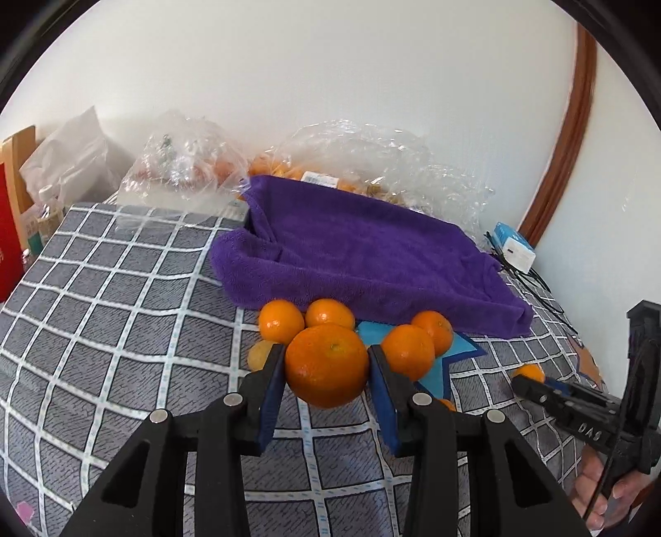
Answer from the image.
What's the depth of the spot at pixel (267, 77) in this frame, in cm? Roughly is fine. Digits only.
34
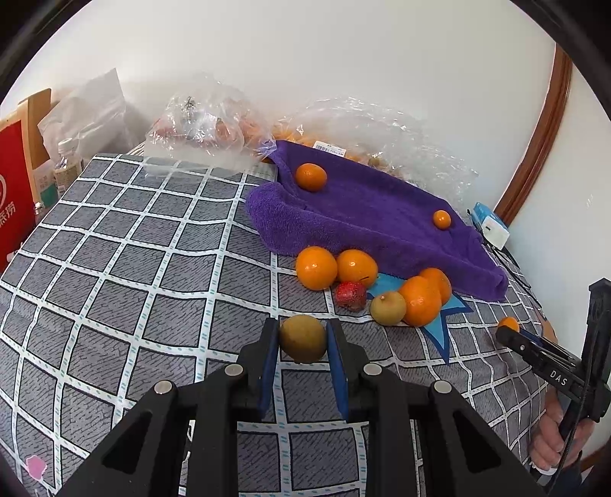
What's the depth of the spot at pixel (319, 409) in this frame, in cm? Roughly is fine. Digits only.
11
